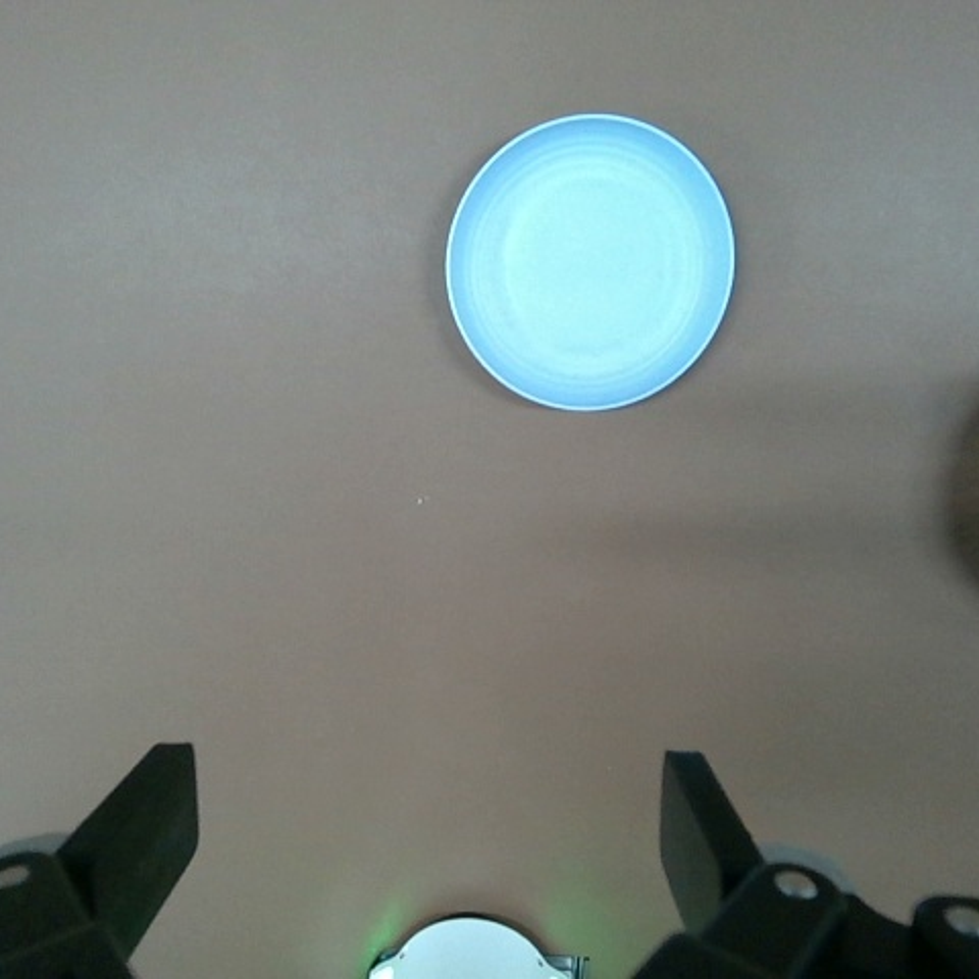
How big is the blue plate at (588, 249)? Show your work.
Real span ≈ 19.9 cm
Edge pixels: (590, 115), (590, 408)
Span in the image = 408 - 115 = 293 px
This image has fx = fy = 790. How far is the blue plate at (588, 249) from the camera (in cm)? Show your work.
Distance = focal length · real span / span in the image = 790 · 19.9 / 293 = 53.7 cm
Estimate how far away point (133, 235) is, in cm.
58.5
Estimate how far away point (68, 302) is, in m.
0.600
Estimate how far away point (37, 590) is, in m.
0.662
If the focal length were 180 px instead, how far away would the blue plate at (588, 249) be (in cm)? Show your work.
Distance = focal length · real span / span in the image = 180 · 19.9 / 293 = 12.2 cm
